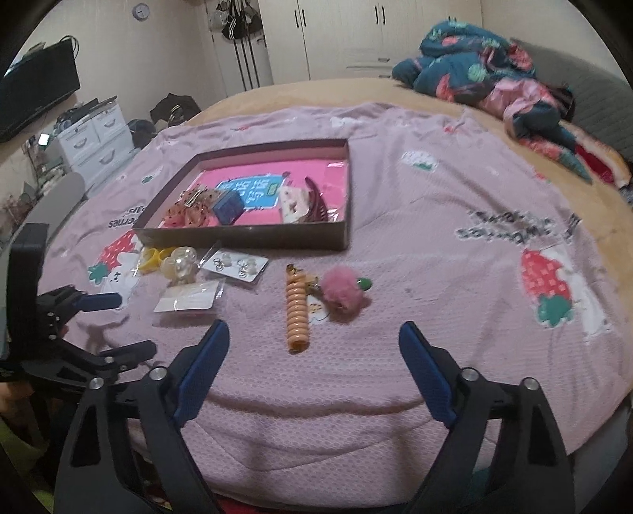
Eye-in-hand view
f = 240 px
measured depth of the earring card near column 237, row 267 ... 24.3 cm
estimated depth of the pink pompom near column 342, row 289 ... 18.7 cm
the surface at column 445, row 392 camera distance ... 6.5 cm
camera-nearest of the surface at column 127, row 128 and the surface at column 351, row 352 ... The surface at column 351, row 352
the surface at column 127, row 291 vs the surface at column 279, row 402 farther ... The surface at column 127, row 291
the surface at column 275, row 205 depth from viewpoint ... 32.6 cm
